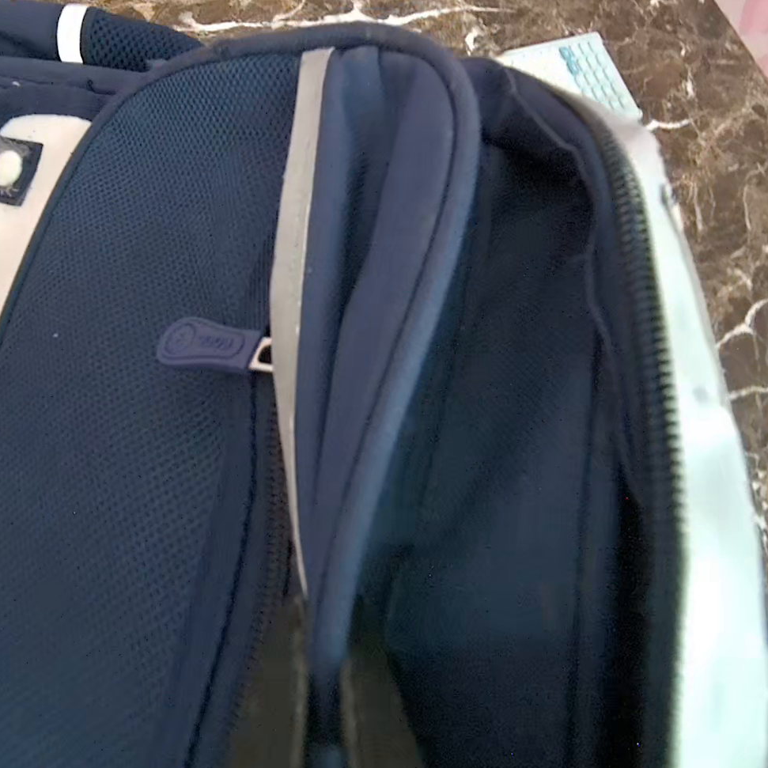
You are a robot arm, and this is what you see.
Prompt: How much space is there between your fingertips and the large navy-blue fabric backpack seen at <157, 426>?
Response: 67 mm

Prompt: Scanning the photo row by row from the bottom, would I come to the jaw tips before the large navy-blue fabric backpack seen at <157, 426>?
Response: yes

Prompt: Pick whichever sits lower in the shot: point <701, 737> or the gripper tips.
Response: point <701, 737>

